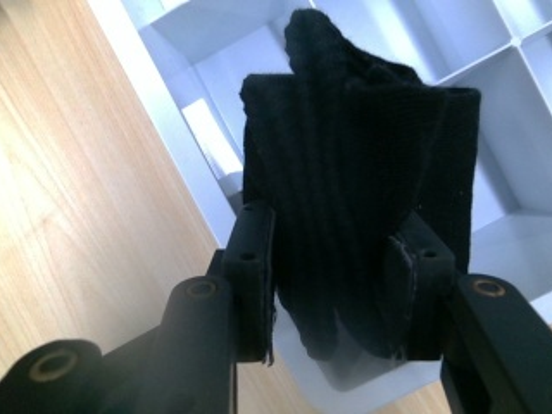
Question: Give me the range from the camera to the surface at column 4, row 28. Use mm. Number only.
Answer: 203

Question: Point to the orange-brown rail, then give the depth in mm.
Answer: Not in the image.

